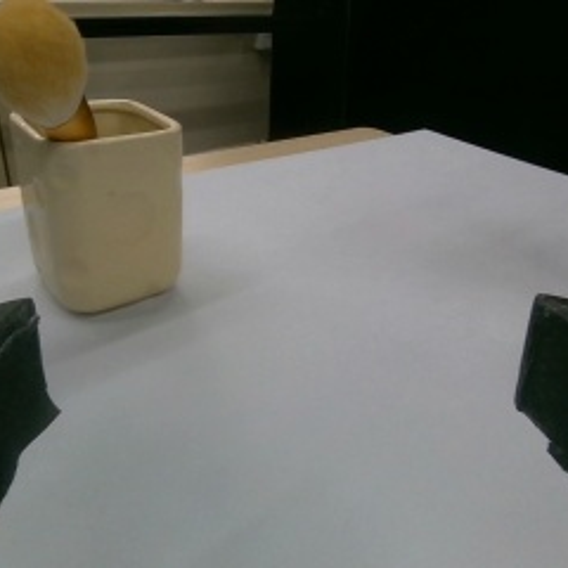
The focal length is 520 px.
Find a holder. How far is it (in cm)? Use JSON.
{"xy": [102, 183], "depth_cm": 27.1}
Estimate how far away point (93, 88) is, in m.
1.548
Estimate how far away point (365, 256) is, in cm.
40.1
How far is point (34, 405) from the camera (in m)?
0.083
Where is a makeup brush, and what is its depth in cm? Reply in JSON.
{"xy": [29, 41], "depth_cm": 20.4}
